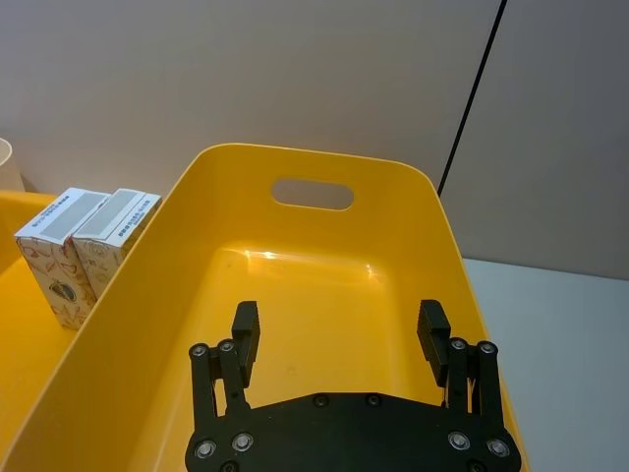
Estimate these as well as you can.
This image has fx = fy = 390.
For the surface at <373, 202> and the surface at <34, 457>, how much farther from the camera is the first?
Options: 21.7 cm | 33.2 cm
21.7 cm

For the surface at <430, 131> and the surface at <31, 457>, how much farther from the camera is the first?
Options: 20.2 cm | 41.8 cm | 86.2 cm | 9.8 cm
20.2 cm

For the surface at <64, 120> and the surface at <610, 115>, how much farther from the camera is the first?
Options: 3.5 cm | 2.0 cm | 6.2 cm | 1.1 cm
6.2 cm

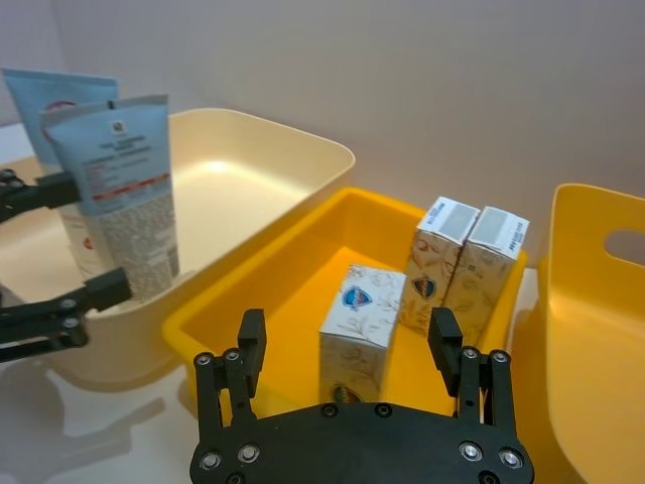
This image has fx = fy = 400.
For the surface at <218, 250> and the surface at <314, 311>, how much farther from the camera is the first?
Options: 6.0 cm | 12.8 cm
6.0 cm

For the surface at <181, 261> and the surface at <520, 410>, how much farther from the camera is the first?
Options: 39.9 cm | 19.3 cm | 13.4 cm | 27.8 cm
19.3 cm

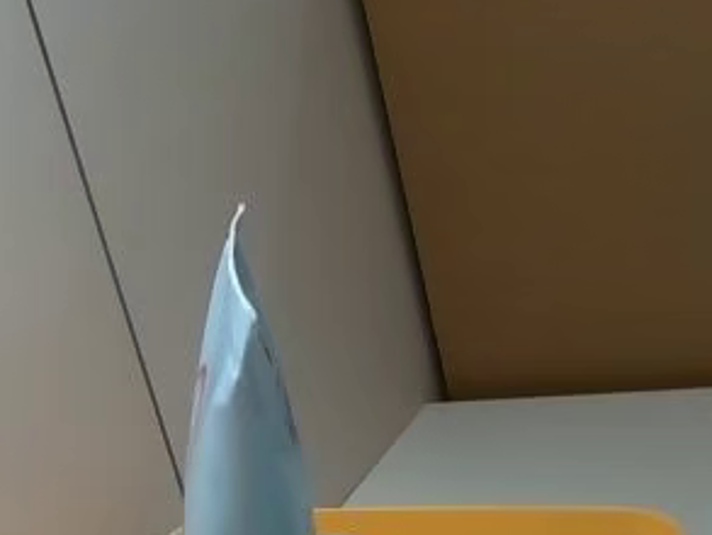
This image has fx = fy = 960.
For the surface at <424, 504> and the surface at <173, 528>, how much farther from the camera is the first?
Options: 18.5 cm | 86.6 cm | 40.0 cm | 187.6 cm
18.5 cm

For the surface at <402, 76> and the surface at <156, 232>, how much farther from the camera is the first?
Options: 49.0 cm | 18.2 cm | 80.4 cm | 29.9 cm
29.9 cm

